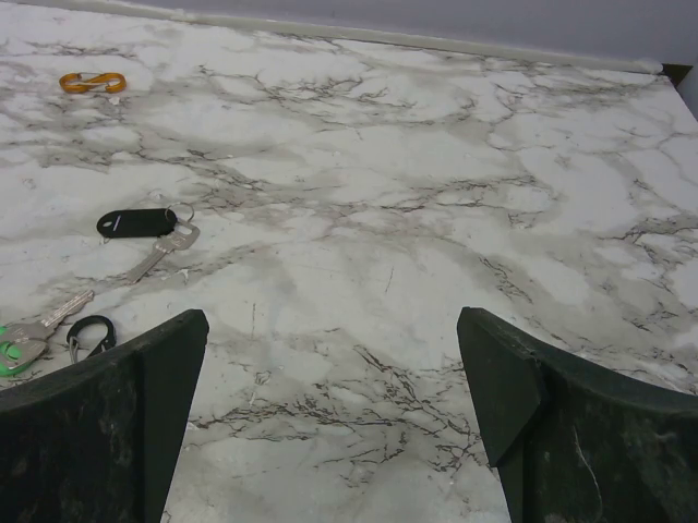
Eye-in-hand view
How far must the arm move sideways so the gripper is aligned with the black clip at pixel (x=76, y=327)? Measure in meters.
0.137 meters left.
How much more forward travel do the fingers need to be level with the black-tagged key? Measure in meters.
0.113 meters.
How far does the black clip at pixel (x=76, y=327) lie from the point of view of this shot? Measure in meters.
0.224 meters.
